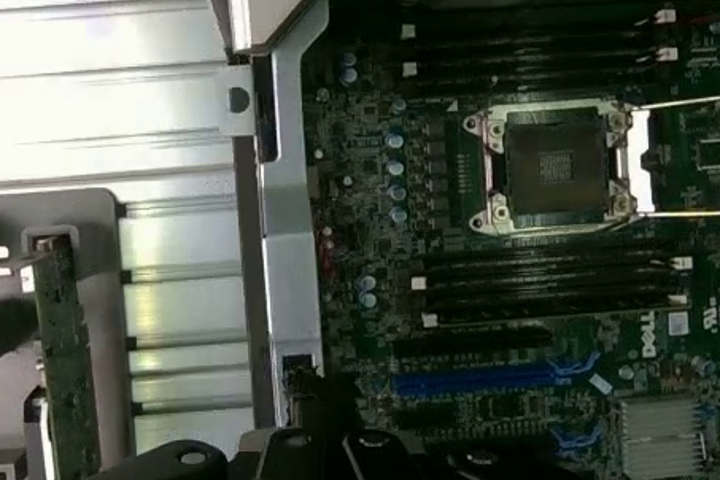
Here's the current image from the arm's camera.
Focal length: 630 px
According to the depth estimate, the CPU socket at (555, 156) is thirty-five centimetres from the camera.
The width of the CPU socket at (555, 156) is eight centimetres.
